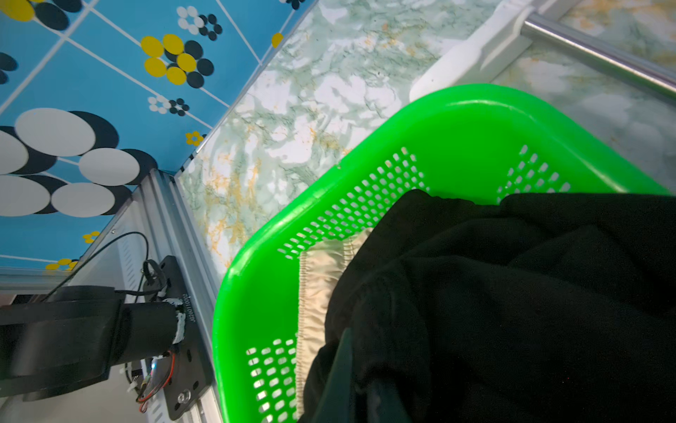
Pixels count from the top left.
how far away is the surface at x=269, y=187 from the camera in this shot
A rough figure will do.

34 centimetres.

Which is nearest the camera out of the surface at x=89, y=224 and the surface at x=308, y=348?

The surface at x=308, y=348.

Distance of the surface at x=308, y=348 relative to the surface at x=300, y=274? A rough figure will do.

5 centimetres.

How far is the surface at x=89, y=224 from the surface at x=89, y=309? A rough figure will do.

37 centimetres.

